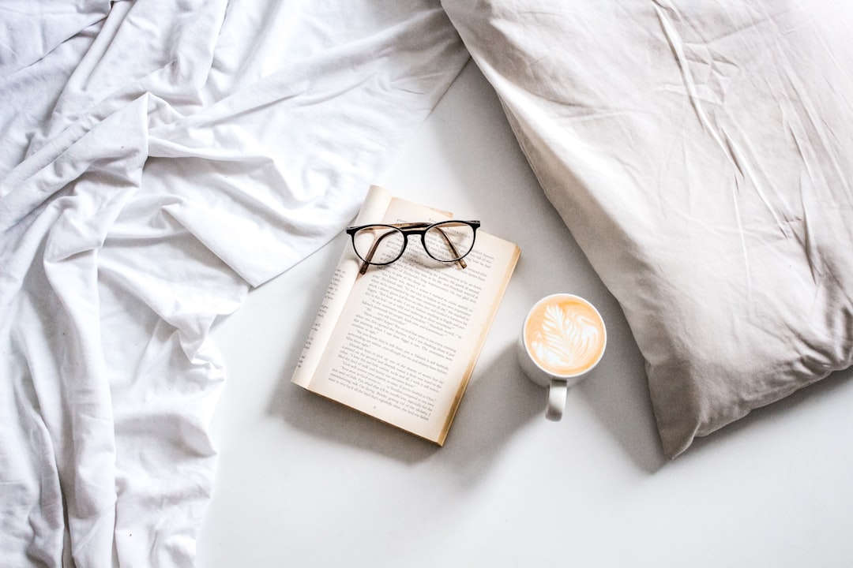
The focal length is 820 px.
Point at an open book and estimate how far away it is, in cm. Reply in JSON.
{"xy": [404, 326], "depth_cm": 86.6}
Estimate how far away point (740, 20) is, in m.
0.83
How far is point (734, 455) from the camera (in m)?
0.86
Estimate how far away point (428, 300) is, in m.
0.87
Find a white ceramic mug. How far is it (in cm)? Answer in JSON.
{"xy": [561, 345], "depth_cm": 80.0}
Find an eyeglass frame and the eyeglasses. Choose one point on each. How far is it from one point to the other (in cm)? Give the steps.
Eyeglass frame: at (405, 239), depth ≈ 87.6 cm
Eyeglasses: at (397, 239), depth ≈ 88.2 cm
Offset in the image plane ≈ 0.8 cm
Depth offset = 88.2 - 87.6 = 0.6 cm
Total distance = sqrt(offset in the image plane^2 + depth offset^2) = sqrt(0.8^2 + 0.6^2) = 1.0 cm
